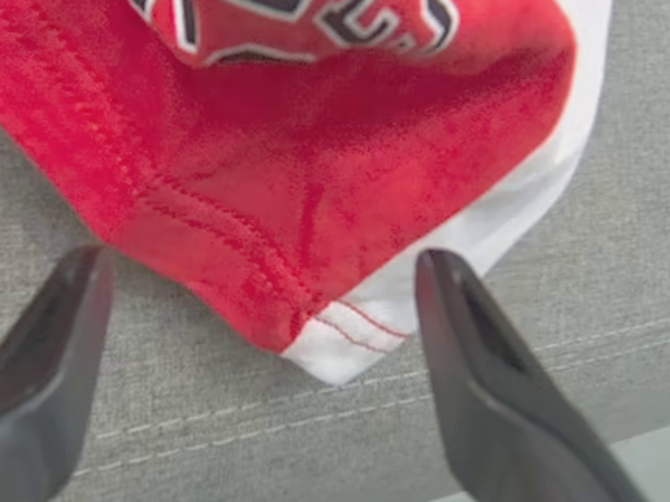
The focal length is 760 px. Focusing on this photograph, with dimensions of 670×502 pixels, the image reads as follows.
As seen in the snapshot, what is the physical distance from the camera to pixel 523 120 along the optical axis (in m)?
0.123

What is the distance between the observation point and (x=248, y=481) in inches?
6.46

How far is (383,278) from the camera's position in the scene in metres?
0.138

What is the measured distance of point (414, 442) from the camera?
0.193 m

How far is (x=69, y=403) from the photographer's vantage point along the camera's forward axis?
7.9cm

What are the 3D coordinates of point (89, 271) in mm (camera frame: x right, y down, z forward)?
(-31, 3, 91)

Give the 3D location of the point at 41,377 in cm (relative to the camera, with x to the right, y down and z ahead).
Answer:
(-3.0, 1.3, 7.5)

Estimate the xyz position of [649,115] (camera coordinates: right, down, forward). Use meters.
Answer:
(0.094, -0.041, 0.239)

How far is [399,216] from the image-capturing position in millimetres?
128

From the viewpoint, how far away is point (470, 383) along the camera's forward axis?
79mm

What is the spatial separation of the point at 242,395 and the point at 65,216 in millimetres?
52

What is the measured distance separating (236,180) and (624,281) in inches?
5.71

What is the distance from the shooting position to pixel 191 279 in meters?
0.134

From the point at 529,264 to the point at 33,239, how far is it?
0.421ft

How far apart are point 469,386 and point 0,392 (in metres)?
0.047

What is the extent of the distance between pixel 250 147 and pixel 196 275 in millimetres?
26

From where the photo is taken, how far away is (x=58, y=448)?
7.8 centimetres

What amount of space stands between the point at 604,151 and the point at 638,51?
0.129 feet
